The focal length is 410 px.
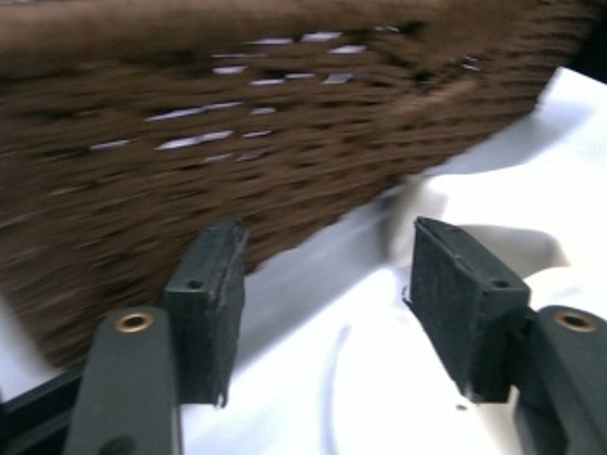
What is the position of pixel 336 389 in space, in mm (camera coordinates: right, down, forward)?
(13, 63, 159)

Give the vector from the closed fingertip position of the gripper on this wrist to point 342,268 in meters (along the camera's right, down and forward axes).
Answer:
(0.014, 0.012, 0.088)

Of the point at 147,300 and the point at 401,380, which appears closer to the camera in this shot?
the point at 147,300

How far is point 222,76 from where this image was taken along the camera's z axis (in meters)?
0.107

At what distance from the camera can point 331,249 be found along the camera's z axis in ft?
0.684

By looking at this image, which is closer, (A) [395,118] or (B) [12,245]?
(B) [12,245]

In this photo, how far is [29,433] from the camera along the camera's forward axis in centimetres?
6.1

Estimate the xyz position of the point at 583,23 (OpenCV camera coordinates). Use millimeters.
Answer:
(182, -133, 274)

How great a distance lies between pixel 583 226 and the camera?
24.7 cm

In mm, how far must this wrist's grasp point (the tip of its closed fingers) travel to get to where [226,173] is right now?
43

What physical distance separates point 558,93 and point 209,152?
38.2 cm

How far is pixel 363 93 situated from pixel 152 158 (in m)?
0.083

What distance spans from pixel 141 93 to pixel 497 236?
0.183 metres

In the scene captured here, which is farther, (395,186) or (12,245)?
(395,186)

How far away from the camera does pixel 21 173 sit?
0.281ft

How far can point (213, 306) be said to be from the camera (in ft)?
0.234

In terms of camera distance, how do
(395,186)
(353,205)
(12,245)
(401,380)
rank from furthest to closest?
(395,186) > (353,205) > (401,380) > (12,245)

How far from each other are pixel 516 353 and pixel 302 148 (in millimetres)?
99

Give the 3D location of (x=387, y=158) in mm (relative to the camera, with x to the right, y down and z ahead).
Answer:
(41, -34, 203)

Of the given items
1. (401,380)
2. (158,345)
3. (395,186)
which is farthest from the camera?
(395,186)

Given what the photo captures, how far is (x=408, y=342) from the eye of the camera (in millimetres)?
180

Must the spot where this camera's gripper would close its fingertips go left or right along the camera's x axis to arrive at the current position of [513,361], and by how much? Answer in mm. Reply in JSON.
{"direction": "right", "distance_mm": 33}

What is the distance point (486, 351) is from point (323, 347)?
0.329ft

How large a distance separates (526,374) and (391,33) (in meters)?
0.114

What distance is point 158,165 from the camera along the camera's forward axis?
109 millimetres

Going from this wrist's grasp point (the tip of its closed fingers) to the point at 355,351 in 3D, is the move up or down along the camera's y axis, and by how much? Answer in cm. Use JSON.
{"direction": "down", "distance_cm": 4.4}

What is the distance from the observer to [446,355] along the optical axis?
0.087m
